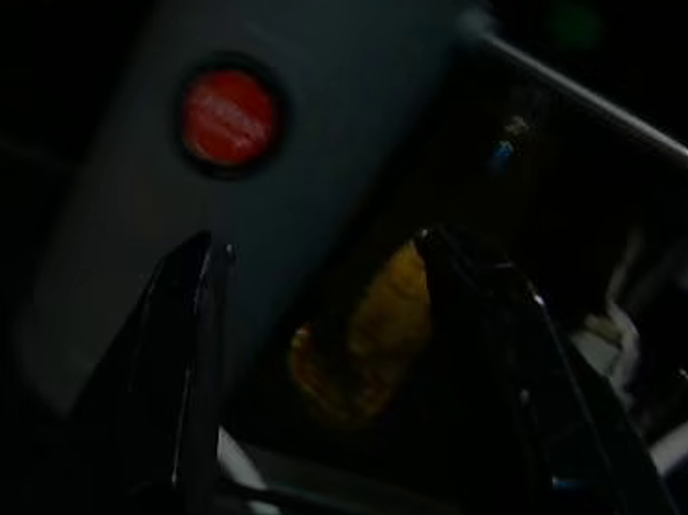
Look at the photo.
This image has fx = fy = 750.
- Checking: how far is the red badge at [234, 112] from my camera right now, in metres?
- 0.257 m
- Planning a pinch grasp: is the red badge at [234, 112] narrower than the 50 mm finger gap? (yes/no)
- yes
